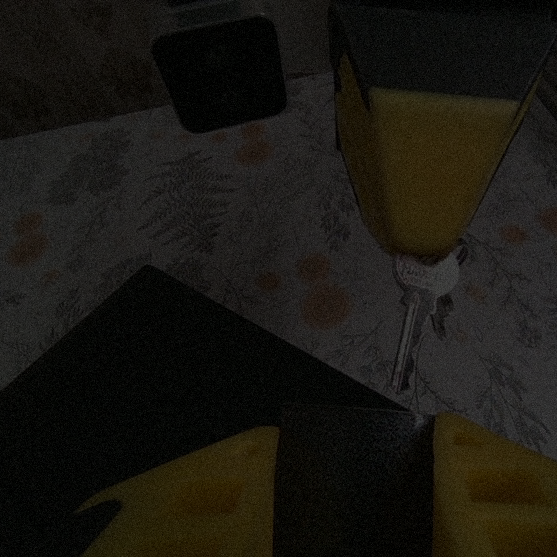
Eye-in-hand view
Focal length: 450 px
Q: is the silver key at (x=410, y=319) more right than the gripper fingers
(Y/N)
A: Y
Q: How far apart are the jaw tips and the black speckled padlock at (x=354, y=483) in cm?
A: 1.2 centimeters
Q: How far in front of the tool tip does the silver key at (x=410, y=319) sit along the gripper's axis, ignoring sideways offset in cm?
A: 2.2 centimeters
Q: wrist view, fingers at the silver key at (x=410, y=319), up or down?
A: up
